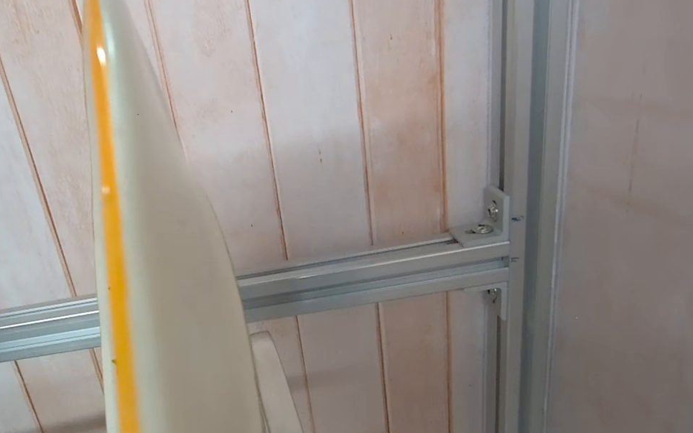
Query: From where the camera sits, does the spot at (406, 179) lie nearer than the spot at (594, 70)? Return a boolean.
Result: False
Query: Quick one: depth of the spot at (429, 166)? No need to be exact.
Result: Looks like 0.38 m.
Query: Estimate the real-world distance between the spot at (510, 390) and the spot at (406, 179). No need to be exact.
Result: They're about 0.17 m apart.
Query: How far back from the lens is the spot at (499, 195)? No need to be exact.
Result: 0.36 m, roughly.
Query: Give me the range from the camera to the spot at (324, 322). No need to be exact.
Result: Approximately 0.41 m.
